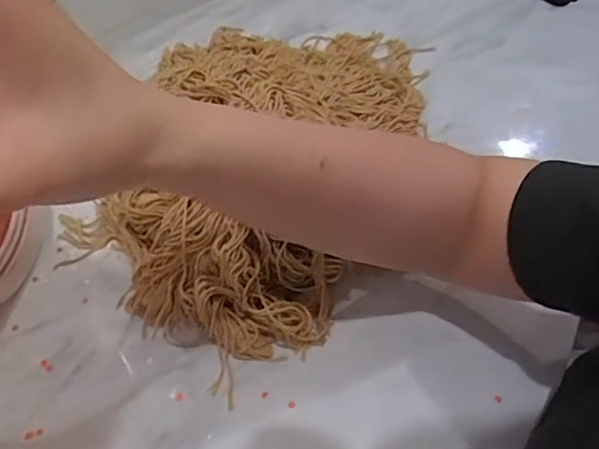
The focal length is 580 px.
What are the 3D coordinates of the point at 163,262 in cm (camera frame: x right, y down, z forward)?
(-9.8, 2.8, 42.1)

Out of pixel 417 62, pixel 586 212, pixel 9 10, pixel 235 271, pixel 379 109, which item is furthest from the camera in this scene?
pixel 417 62

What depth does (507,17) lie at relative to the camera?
0.60 m

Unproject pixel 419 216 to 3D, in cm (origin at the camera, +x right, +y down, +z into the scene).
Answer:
(7.0, -0.5, 33.8)

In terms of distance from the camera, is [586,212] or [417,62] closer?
[586,212]

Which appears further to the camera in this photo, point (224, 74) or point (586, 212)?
point (224, 74)

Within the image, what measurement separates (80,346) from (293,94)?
9.86 inches

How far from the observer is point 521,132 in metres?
0.55

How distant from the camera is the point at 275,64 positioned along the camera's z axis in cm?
55.2

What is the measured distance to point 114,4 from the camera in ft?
2.06

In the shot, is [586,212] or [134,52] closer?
[586,212]

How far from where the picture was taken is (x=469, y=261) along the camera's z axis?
1.160 ft

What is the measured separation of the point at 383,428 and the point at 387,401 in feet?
0.06

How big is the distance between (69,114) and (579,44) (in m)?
0.56

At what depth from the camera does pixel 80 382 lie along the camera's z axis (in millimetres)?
418

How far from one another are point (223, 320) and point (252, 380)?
1.97 inches

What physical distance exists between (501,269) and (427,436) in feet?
0.44

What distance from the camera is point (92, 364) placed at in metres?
0.43

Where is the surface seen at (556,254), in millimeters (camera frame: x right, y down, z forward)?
(147, 17, 331)

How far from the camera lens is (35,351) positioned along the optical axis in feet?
1.41

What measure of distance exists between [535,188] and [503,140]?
0.749 feet

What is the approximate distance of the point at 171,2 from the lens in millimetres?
628

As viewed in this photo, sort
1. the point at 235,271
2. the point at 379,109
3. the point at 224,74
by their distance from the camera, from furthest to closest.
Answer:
the point at 379,109 > the point at 224,74 > the point at 235,271
